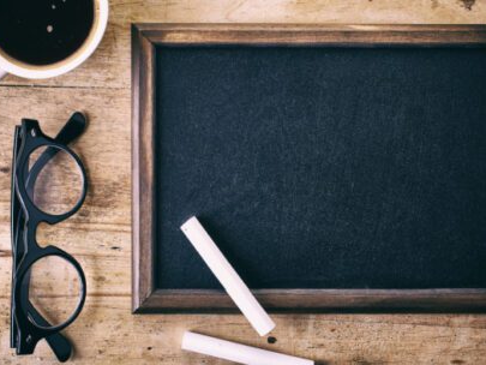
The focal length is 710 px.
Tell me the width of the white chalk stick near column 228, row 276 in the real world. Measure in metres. ~0.011 m
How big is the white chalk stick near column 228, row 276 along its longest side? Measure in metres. ~0.083 m
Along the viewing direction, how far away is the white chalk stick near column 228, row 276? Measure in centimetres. ~42.7 cm
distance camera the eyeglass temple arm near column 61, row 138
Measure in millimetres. ~438 mm
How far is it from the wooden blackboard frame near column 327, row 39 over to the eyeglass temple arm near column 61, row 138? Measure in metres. ~0.175 m
